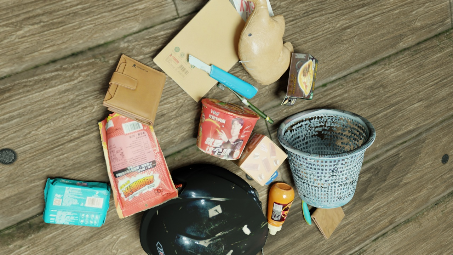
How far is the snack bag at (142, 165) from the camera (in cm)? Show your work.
Edges: (114, 112), (149, 208)
Physical span: about 21.0 cm
Span in pixels = sqrt((149 - 114)^2 + (208 - 112)^2) = 102 px
Focal length: about 320 px
Depth = focal length * physical span / span in pixels = 320 * 21.0 / 102 = 65.9 cm
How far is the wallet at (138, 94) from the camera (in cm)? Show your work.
Edges: (146, 65), (126, 116)
Physical span: about 11.4 cm
Span in pixels = sqrt((146 - 126)^2 + (116 - 65)^2) = 55 px
Depth = focal length * physical span / span in pixels = 320 * 11.4 / 55 = 66.3 cm
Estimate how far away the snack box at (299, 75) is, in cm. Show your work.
Edges: (303, 53), (292, 105)
Physical span: about 13.1 cm
Span in pixels = sqrt((303 - 292)^2 + (105 - 53)^2) = 53 px
Depth = focal length * physical span / span in pixels = 320 * 13.1 / 53 = 79.1 cm
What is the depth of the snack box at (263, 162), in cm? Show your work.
Edges: (245, 146), (277, 169)
Physical span: about 9.6 cm
Span in pixels = sqrt((277 - 245)^2 + (169 - 146)^2) = 39 px
Depth = focal length * physical span / span in pixels = 320 * 9.6 / 39 = 78.8 cm
